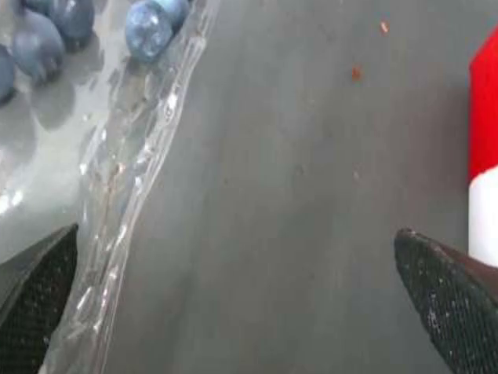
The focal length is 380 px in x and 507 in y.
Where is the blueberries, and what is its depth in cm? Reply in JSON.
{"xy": [60, 10], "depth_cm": 16.2}
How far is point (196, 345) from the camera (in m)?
0.129
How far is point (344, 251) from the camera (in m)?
0.152
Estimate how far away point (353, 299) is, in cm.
14.5
